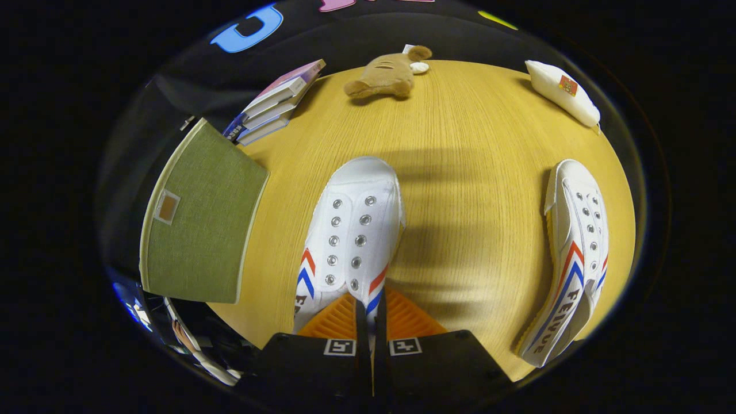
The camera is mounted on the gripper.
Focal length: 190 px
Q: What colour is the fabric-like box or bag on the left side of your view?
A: Olive green
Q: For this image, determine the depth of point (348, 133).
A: approximately 26.7 centimetres
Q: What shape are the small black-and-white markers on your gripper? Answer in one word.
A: Square
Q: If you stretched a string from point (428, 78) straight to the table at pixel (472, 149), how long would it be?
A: approximately 25.8 centimetres
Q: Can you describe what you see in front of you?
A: I see a wooden table with two white sneakers that have red and blue stripes, one of them between my gripper's fingers, along with a green fabric-like item, some books, a brown plush toy and a small white pillow-like object.
